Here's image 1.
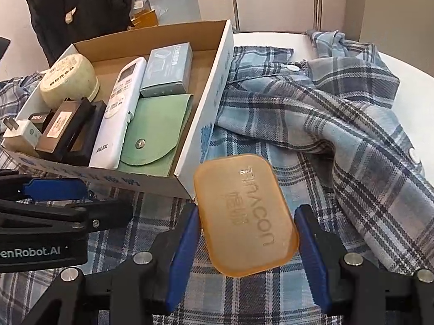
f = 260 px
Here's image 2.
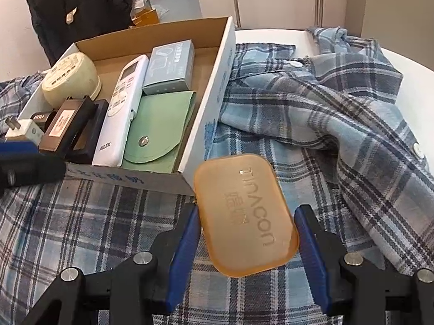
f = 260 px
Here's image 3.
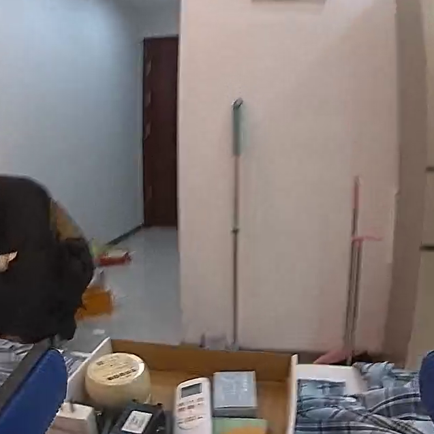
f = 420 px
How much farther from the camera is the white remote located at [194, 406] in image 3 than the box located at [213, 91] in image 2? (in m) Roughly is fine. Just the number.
0.22
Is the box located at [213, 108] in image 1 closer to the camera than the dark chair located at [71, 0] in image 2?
yes
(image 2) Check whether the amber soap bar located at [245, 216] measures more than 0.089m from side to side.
no
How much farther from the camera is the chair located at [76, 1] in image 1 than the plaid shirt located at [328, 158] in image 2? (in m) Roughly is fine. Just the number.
0.82
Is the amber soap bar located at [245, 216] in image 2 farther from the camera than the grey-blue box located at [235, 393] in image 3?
no
